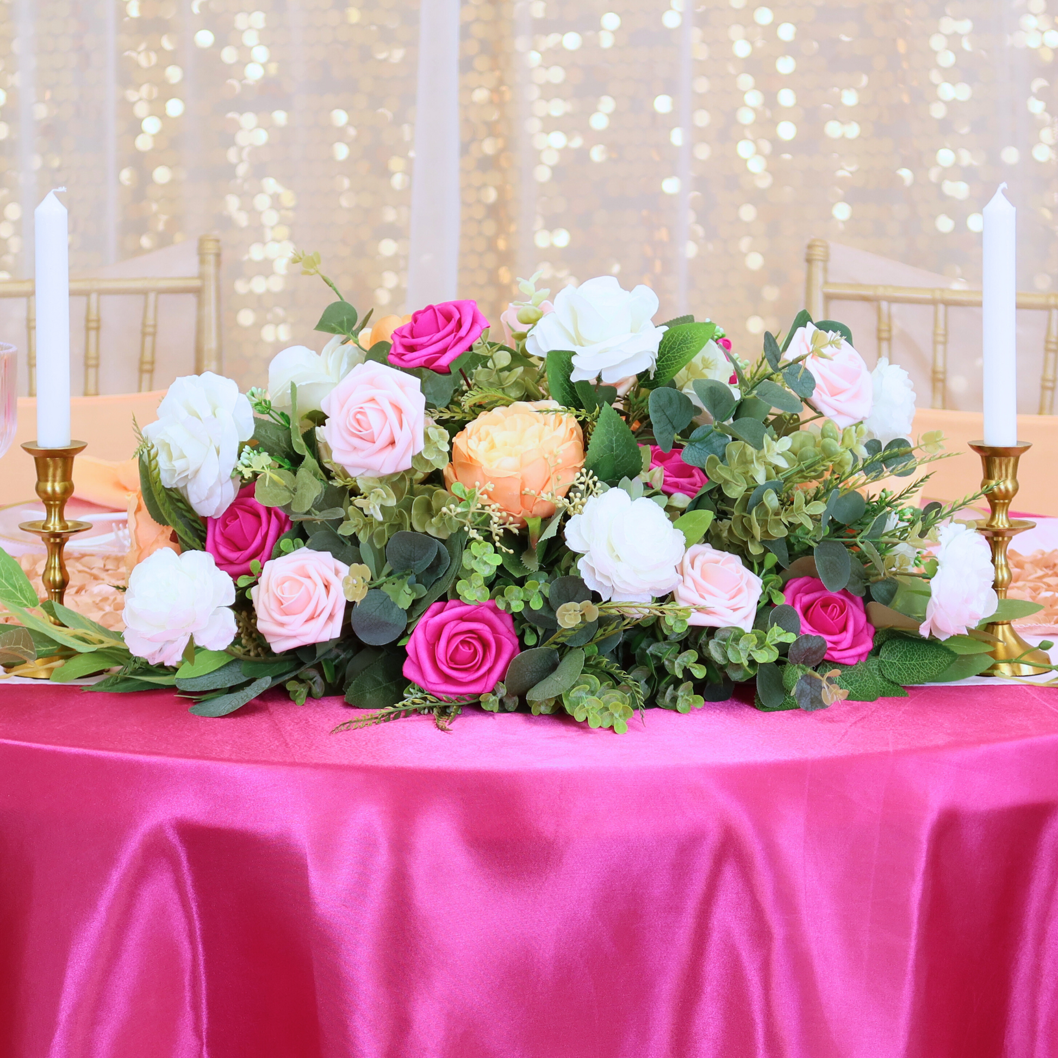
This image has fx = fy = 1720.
the peach peony flower at (x=520, y=456) physical width (cm): 8.7
true length of the white taper candle at (x=1000, y=323) (cm): 17.5
the white ruffled flower at (x=201, y=439) grasp width (cm): 9.0
object length the gold candlestick holder at (x=1000, y=543) (cm): 15.7
estimated width of the white taper candle at (x=1000, y=323) (cm): 2.3
gripper opening for the hot pink rose at (x=460, y=647) (cm): 7.3
the gold candlestick holder at (x=1000, y=543) distance from the hot pink rose at (x=460, y=647) (cm): 40.8
the peach peony flower at (x=520, y=456) depth estimate (cm): 105.8
